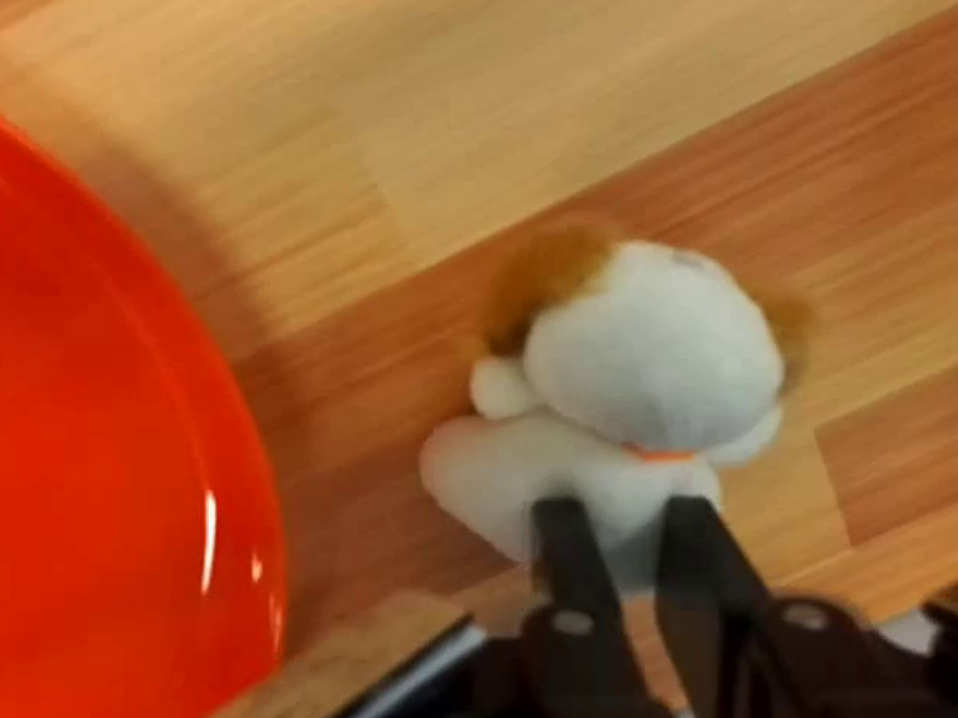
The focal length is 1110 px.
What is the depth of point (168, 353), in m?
0.175
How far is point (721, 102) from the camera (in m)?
0.174
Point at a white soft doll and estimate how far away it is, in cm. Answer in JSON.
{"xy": [628, 379], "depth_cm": 16.5}
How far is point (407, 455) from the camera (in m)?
0.196
